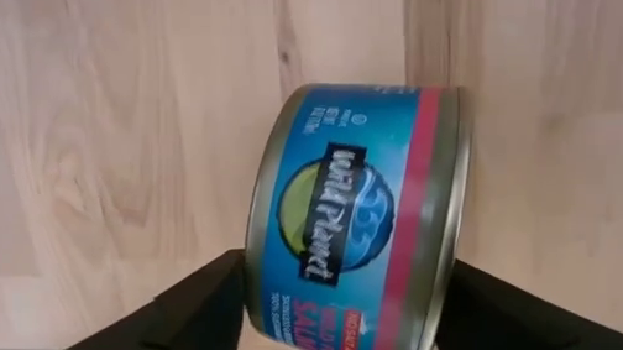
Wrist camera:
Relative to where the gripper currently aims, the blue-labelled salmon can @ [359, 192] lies 0.1 in to the right and 1.2 in up.
